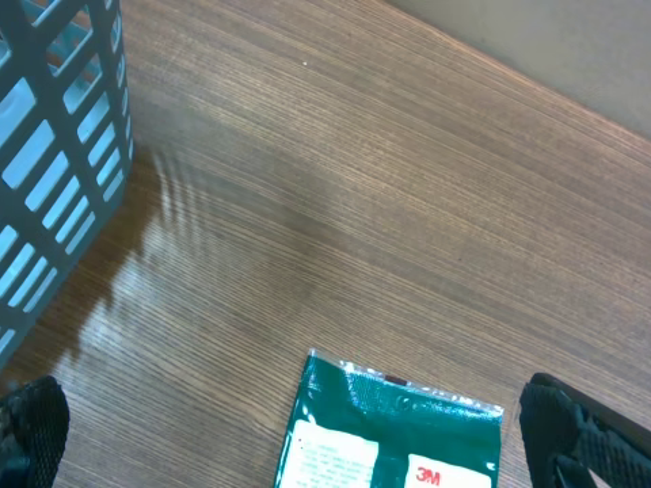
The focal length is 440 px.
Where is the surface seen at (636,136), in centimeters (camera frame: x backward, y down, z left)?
(-42.6, -10.1, -28.9)

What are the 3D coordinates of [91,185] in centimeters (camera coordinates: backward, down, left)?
(-22.2, -3.1, 12.3)

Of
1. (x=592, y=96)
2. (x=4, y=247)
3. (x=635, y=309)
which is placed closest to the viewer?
(x=4, y=247)

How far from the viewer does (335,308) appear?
1.012ft

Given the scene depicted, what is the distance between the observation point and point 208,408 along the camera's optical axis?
268 mm

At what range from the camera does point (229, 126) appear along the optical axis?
1.120 feet

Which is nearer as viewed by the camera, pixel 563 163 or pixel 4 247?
pixel 4 247

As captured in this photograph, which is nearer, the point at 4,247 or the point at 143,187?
the point at 4,247

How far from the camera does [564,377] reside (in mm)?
328

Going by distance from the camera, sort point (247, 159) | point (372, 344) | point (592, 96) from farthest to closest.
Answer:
point (592, 96), point (247, 159), point (372, 344)

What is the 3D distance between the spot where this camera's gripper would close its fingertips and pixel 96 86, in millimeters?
161

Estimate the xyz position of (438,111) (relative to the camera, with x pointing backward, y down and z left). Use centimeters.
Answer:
(-38.9, -11.5, -9.7)

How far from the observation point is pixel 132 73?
340mm

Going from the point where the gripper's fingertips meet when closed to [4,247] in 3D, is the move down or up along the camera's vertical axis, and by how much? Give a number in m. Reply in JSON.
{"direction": "up", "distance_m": 0.033}

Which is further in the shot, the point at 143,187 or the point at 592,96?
the point at 592,96

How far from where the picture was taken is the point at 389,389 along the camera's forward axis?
0.961 ft

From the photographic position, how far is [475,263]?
0.345 meters

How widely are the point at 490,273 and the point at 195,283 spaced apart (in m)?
0.219

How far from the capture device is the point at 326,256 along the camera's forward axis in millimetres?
320

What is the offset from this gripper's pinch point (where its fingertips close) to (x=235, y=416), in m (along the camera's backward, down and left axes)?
(-0.175, 0.074, 0.049)

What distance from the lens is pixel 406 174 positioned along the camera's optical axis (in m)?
0.360

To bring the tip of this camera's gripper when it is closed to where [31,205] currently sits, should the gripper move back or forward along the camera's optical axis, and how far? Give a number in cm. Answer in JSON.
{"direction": "forward", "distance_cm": 7.8}

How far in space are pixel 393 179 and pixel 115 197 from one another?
0.206 meters

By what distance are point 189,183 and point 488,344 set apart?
0.810ft

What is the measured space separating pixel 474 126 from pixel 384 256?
0.502ft

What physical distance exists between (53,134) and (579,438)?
191 millimetres

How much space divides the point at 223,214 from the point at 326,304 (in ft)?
0.321
